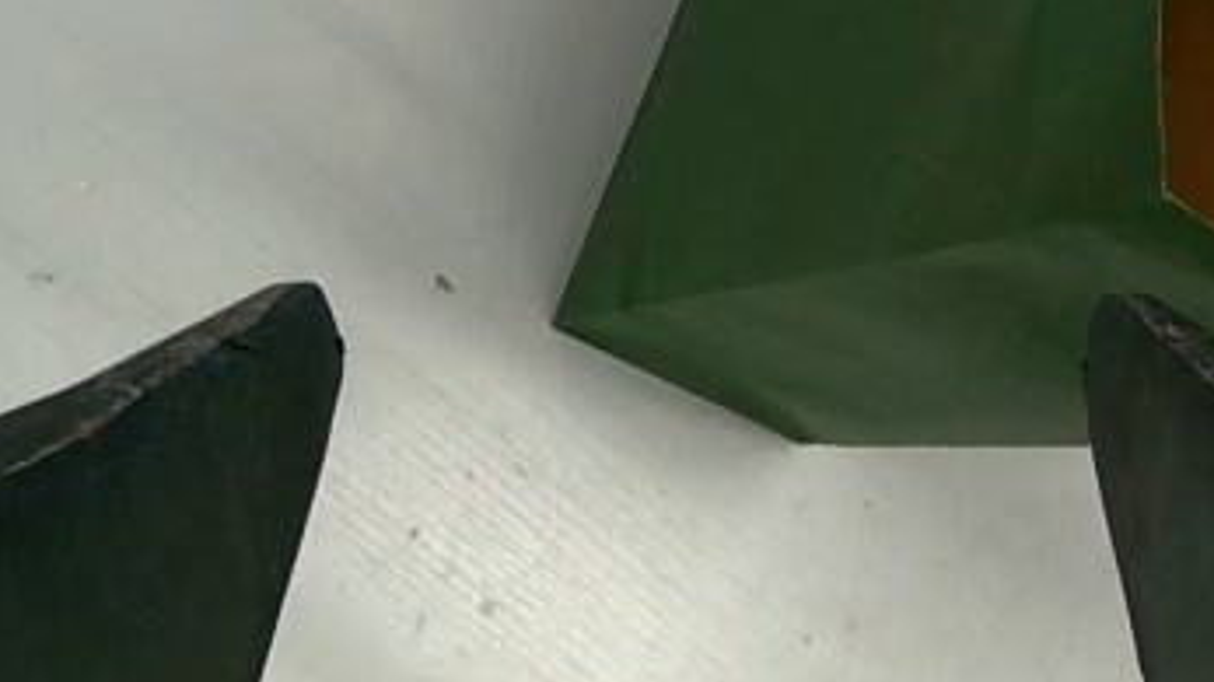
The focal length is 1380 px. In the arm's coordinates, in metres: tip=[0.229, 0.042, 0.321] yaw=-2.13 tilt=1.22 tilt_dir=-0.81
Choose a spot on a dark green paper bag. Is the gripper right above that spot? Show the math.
Dark green paper bag: pixel (970, 99)
Spot straight below the gripper: (157, 447)
Gap right in the picture ≈ 0.124 m
Gap up in the picture ≈ 0.071 m
Picture right, in the arm's axes = (cos(yaw), sin(yaw)) = (cos(-2.13), sin(-2.13)) = (-0.531, -0.848)
Picture up, in the arm's axes = (-sin(yaw), cos(yaw)) = (0.848, -0.531)
Move = gap right × picture right + gap up × picture up = 0.124 × (-0.531, -0.848) + 0.071 × (0.848, -0.531) = (-0.006, -0.143) m
Goal = tip + move = (0.229, 0.042) + (-0.006, -0.143) = (0.223, -0.101) m
Distance to move = √((-0.006)² + (-0.143)²) = 0.143 m
Lined up (within 0.02 m)? 0.143 ≥ 0.02, so no
